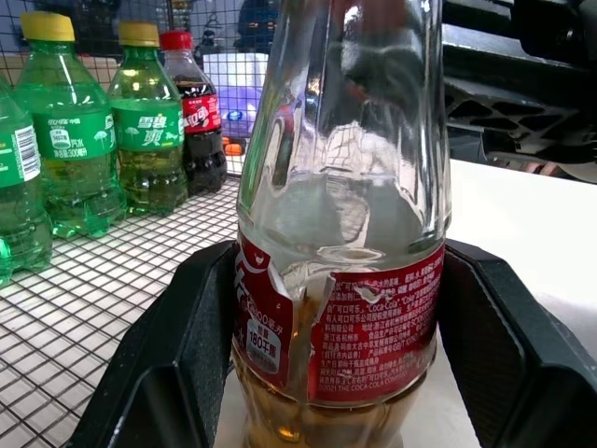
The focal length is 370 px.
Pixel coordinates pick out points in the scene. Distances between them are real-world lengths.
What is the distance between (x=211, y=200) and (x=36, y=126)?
17.1 centimetres

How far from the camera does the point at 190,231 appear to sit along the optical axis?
0.318m

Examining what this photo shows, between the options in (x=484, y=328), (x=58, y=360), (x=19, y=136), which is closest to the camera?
(x=484, y=328)

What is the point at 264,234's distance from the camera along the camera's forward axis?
0.246ft

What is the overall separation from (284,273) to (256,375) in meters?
0.028

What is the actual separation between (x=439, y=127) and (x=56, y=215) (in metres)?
0.293

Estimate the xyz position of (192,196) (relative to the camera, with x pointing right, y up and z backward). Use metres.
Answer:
(-0.114, 0.030, -0.396)

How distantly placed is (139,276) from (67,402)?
0.102 meters

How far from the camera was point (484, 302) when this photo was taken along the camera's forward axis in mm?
69

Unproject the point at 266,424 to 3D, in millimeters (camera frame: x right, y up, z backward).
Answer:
(-8, -49, -90)

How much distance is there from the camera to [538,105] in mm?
84

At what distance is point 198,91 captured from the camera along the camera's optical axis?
35.4 centimetres

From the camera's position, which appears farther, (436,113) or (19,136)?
(19,136)

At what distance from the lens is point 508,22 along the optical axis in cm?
8.7

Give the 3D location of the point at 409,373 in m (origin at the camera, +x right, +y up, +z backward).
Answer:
(0.024, -0.033, -0.081)

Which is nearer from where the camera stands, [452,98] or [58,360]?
[452,98]

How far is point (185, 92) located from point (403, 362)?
0.336 metres

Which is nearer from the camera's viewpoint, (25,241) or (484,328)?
(484,328)

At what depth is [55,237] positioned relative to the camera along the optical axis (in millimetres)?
291

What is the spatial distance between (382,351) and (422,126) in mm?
46

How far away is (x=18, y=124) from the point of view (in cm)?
21.3

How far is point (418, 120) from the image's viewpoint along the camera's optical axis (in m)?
0.072

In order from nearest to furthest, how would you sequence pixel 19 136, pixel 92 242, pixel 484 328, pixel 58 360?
pixel 484 328, pixel 58 360, pixel 19 136, pixel 92 242
